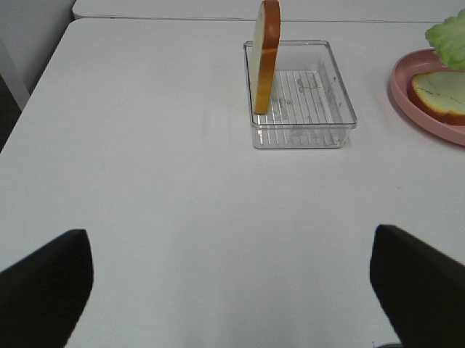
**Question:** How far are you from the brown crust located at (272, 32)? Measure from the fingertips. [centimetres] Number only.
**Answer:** 37.1

